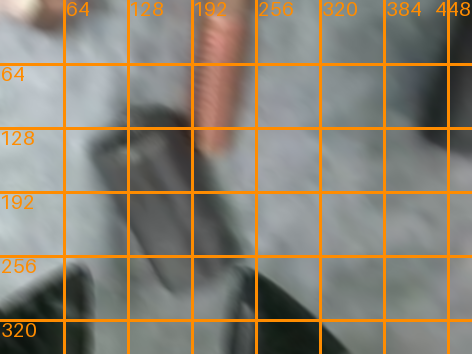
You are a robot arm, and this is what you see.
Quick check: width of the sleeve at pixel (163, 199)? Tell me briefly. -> To grasp the sleeve at pixel (163, 199), the gripper must open about 2.0 cm.
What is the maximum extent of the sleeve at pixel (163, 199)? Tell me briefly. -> From one end to the other, the sleeve at pixel (163, 199) is roughly 4.0 cm.
